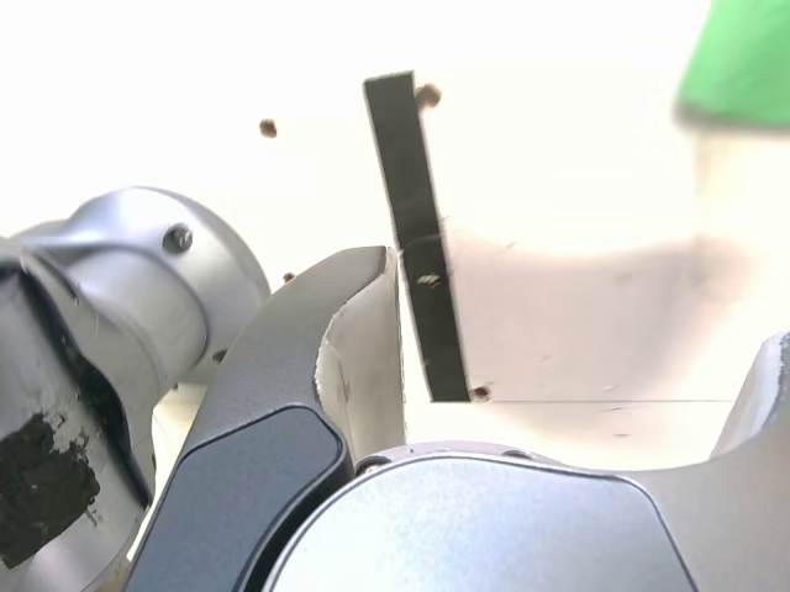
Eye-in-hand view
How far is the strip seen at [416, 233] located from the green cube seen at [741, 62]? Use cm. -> 11.8 centimeters
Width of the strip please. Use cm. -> 1.8 centimeters
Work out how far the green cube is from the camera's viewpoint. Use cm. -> 14.6 centimeters
